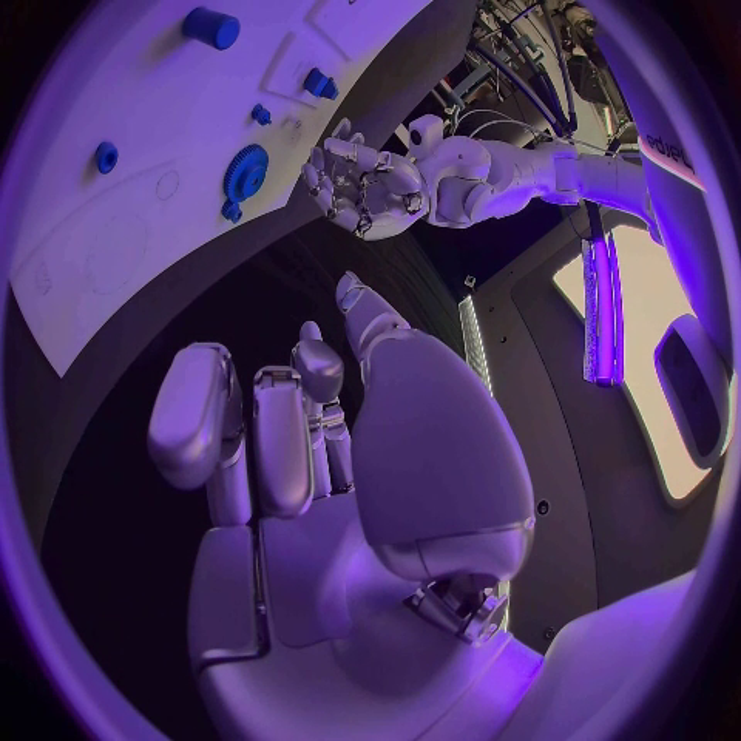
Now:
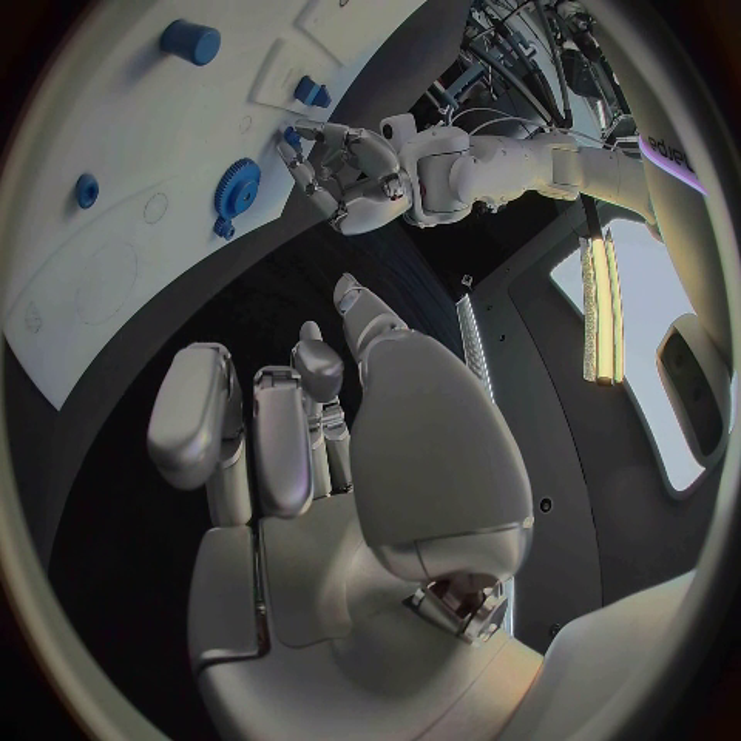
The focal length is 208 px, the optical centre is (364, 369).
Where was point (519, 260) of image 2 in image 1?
[522, 262]
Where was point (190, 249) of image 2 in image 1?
[198, 229]
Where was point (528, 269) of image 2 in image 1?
[531, 272]
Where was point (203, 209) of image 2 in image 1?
[212, 190]
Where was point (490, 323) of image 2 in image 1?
[491, 324]
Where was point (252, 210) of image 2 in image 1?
[259, 196]
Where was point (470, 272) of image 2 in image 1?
[473, 273]
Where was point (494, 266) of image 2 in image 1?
[497, 268]
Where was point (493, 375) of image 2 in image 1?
[493, 376]
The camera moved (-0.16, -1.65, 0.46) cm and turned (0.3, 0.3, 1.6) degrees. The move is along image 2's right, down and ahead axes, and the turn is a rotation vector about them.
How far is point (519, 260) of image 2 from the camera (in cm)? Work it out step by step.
Same point in image 1: (522, 262)
Lens distortion: too large to triangulate
Depth ≈ 213.6 cm
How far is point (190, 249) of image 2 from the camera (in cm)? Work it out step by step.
Same point in image 1: (198, 229)
Lens distortion: too large to triangulate
Depth ≈ 17.4 cm
